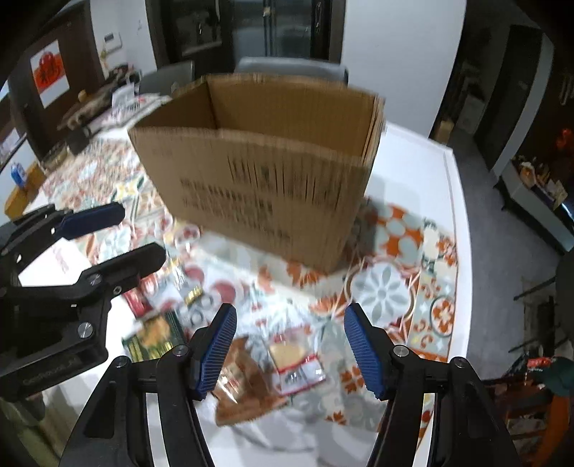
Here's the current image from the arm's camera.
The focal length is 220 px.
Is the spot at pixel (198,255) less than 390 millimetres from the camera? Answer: yes
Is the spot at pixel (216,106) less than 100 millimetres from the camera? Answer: no
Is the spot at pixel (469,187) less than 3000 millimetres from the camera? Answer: yes
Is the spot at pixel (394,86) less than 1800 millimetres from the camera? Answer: yes
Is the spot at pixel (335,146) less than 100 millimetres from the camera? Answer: no
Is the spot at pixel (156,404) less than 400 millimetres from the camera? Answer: yes
